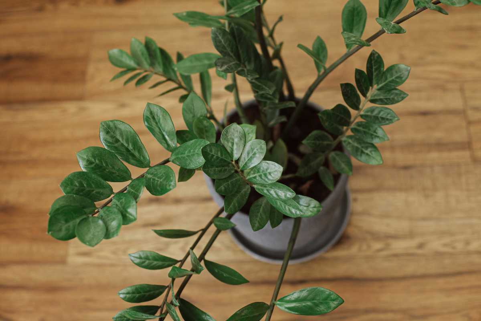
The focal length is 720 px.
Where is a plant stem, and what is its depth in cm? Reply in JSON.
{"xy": [125, 187], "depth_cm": 72.9}
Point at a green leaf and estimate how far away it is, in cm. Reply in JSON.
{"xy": [310, 301], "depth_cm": 74.5}
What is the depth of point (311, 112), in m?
1.08
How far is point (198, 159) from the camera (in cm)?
71.8
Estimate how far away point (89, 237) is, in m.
0.66
